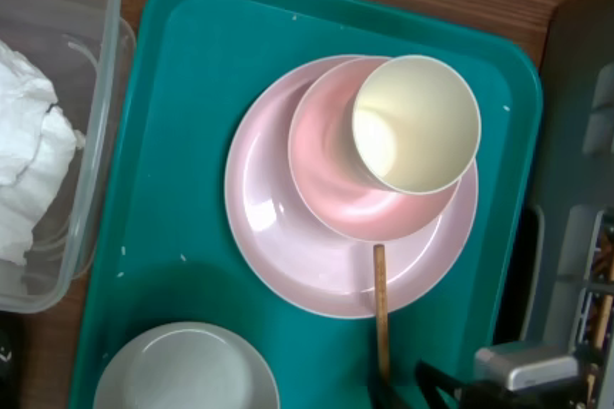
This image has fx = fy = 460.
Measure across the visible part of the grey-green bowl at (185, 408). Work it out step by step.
Real span ≈ 12.0 cm
Opposite edges: (93, 405), (278, 405)
Apparent span = 278 − 93 = 185 px
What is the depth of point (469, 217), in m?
0.340
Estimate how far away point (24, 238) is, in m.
0.297
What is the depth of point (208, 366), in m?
0.340
